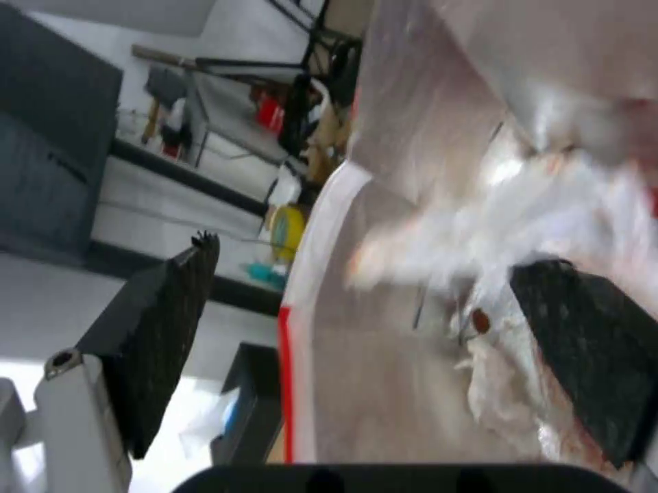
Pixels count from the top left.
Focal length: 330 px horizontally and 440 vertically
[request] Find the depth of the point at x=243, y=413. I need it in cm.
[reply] I'd say 64.8 centimetres.
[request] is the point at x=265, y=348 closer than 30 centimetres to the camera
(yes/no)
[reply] no
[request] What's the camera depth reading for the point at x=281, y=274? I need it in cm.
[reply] That's 106.9 centimetres.
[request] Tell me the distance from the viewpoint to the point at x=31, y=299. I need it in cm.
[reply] I'd say 61.7 centimetres.
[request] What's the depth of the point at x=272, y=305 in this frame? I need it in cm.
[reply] That's 94.4 centimetres.
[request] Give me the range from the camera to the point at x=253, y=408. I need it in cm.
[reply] 63.5 centimetres or so.
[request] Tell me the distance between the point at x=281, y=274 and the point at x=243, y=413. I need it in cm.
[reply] That's roughly 45.7 centimetres.
